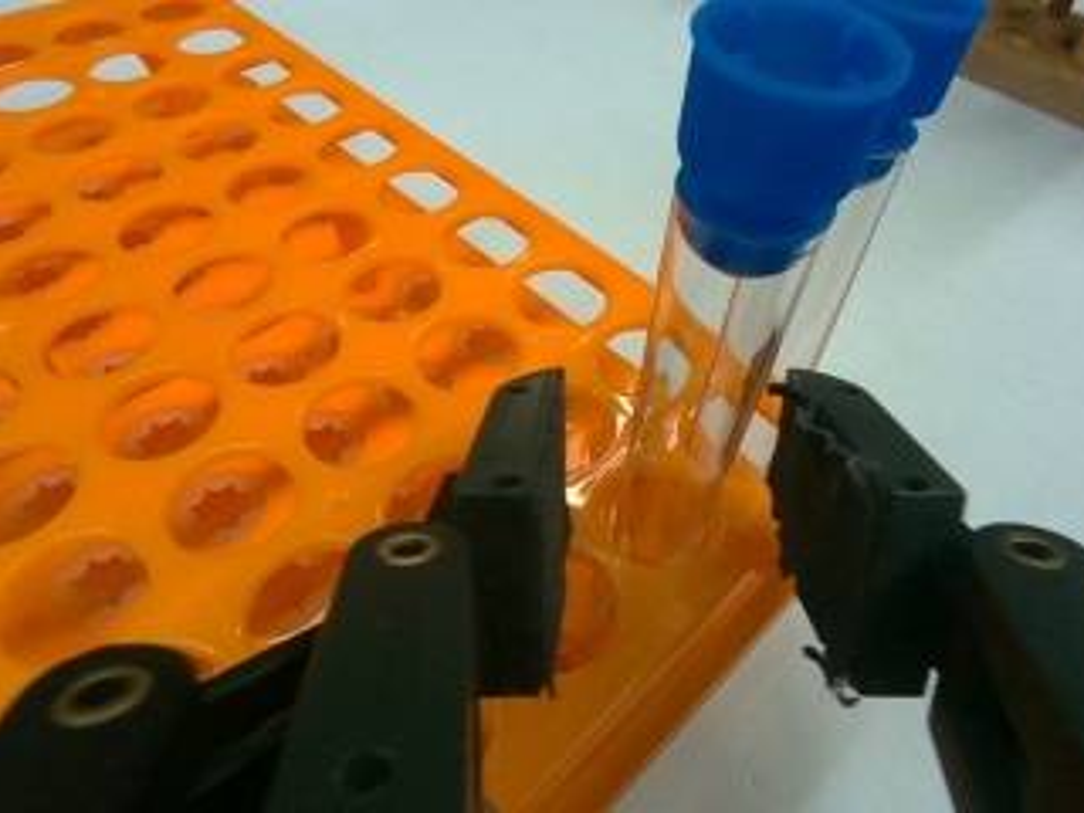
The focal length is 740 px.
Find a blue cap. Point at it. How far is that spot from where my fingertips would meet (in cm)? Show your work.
Where the fingertips would meet: at (669, 456), depth: about 11.4 cm
Blue cap: at (797, 76), depth: about 5.6 cm
Ahead = object depth - fingertip depth = 5.6 - 11.4 = -5.8 cm
Right of the fingertips: about 0.5 cm
Down from the fingertips: about -3.3 cm
Distance = sqrt(ahead^2 + right^2 + down^2) = sqrt((-5.8)^2 + 0.5^2 + (-3.3)^2) = 6.7 cm
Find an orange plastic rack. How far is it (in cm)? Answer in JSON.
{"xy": [225, 293], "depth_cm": 13.9}
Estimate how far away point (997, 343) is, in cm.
21.3
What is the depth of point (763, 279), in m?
0.063
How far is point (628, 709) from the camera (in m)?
0.095
